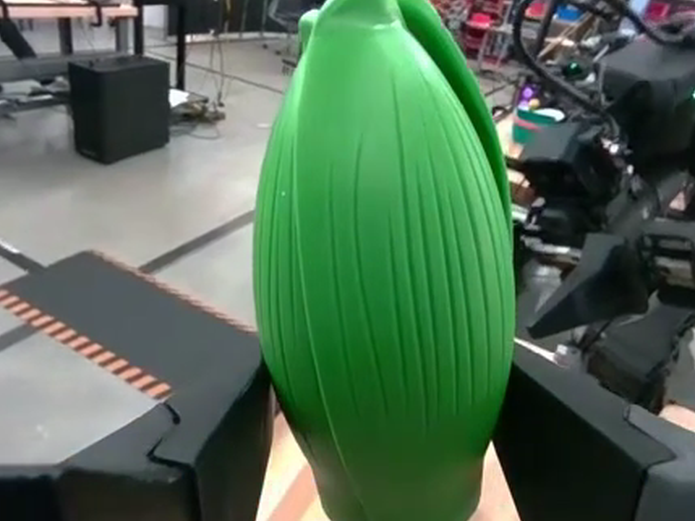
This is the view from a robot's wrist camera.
[request] Depth to the point at column 247, row 185, please. I need it in inches. Roughly is fine.
[reply] About 137 inches
[request] From the camera, how far is the point at column 119, row 463 in inches? Roughly is fine.
[reply] About 2 inches
[request] Need depth of the point at column 587, row 465 from the camera. I need it in inches. Roughly is fine.
[reply] About 3 inches
[request] Which is closer: the point at column 13, row 330, the point at column 391, row 245?
[reply] The point at column 391, row 245
[request] Give the depth of the point at column 166, row 232 relative to the camera. I need it in inches. Roughly is fine.
[reply] About 109 inches
